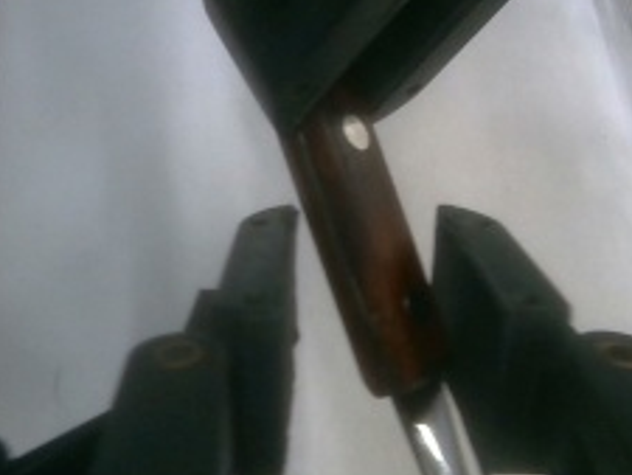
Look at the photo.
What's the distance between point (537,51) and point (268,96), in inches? 6.6 inches
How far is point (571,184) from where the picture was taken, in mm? 205 millimeters
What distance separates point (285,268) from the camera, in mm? 80 millimeters
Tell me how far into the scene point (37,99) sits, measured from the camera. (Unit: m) 0.128 meters
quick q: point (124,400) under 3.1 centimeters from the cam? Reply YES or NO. NO
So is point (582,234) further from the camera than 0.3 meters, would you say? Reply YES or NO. NO
